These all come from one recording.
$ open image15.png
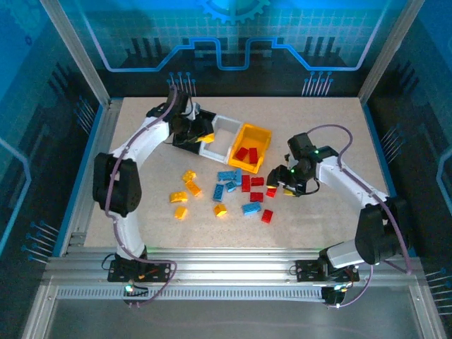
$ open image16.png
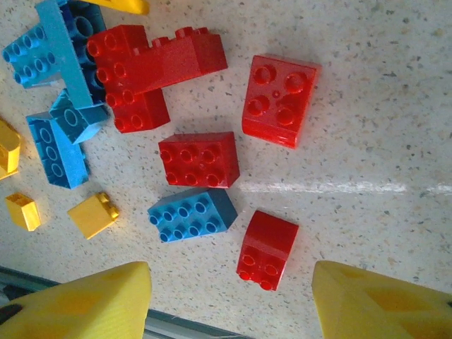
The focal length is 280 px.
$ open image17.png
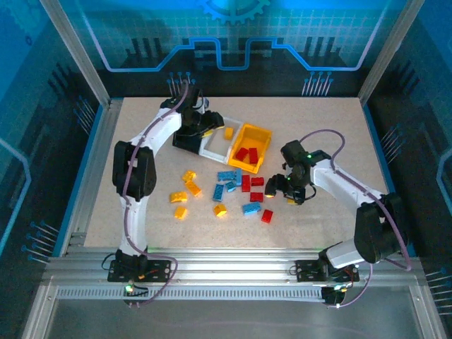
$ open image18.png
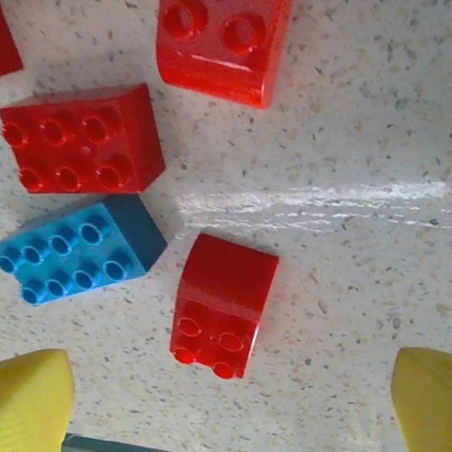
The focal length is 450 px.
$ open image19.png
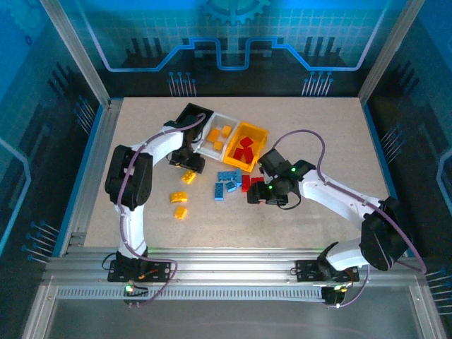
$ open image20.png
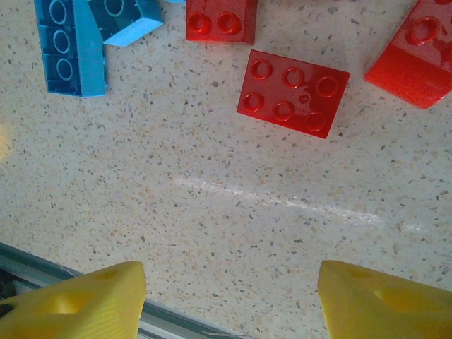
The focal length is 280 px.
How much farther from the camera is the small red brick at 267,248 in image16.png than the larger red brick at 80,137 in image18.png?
39 millimeters.
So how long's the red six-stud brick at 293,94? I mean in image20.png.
47 millimeters.
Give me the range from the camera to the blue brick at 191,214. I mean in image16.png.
199 millimeters.
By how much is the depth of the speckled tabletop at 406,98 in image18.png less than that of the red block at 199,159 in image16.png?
47 millimeters.
